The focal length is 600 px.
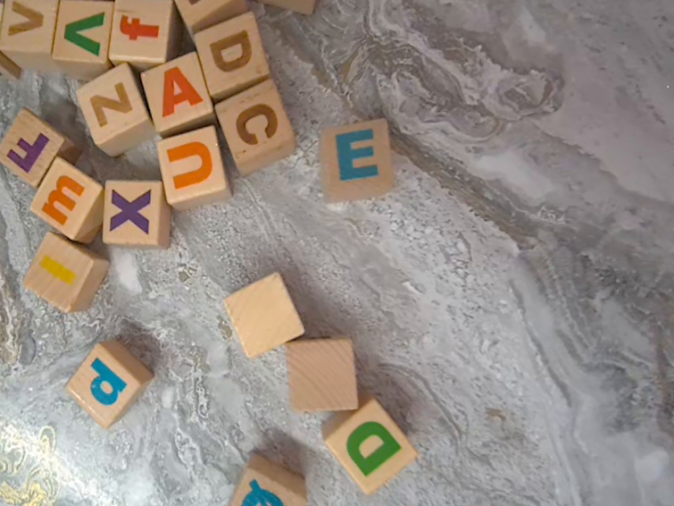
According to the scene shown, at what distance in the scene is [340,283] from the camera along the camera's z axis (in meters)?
0.315

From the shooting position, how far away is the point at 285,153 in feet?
0.993

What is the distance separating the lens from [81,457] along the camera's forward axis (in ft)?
0.973

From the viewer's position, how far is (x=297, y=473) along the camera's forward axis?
0.307 m

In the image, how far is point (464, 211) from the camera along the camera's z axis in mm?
323

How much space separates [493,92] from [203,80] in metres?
0.138

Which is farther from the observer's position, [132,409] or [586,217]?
[586,217]

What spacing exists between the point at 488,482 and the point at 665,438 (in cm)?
7.6

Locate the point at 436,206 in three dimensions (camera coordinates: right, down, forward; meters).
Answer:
(0.043, -0.021, 0.322)

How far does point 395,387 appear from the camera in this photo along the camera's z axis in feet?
1.032

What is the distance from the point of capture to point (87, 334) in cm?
30.1

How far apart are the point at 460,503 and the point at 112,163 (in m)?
0.235

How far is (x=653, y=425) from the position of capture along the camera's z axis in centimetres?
32.3

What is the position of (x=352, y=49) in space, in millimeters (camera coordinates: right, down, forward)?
(4, -95, 324)

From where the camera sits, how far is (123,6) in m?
0.285

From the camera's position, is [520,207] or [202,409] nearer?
[202,409]

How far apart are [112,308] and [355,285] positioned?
0.414ft

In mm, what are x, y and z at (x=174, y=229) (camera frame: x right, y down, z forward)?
(-85, -12, 309)

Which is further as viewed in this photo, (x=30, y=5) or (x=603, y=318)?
(x=603, y=318)

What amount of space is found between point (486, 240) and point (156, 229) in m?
0.157

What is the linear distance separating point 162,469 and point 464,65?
240 millimetres
